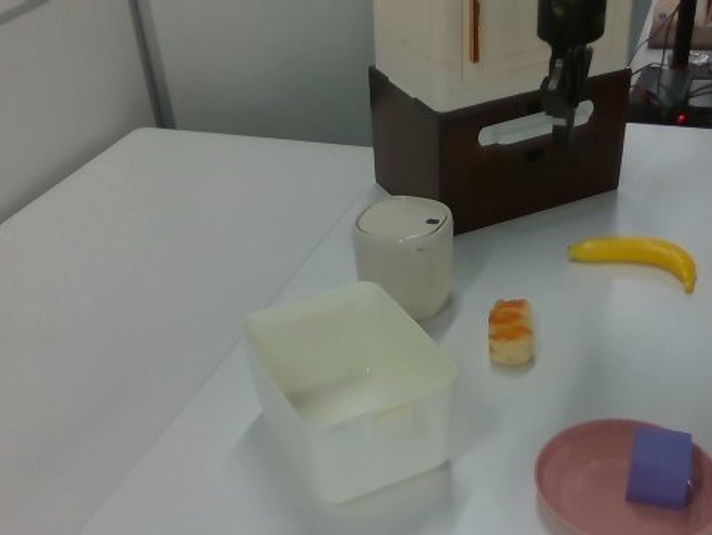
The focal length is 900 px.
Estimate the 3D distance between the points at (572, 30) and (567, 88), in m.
0.083
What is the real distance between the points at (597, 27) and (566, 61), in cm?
4.7
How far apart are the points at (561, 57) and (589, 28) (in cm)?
4.1
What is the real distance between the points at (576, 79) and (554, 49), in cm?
4.9
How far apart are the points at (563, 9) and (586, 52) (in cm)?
7.2
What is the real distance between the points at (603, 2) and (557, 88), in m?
0.099
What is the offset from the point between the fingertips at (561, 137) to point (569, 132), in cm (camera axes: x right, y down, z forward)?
0.5, -0.1, -1.8
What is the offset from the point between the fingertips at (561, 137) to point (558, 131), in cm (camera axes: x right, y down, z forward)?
-0.8, -0.3, -1.9
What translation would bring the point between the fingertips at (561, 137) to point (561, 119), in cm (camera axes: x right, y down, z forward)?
-0.7, -1.3, -3.2
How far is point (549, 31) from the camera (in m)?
0.996
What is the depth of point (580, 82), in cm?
105.8
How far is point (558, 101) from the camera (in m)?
1.023
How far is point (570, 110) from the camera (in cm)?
106.2
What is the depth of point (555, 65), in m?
1.013
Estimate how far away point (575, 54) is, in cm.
102.0
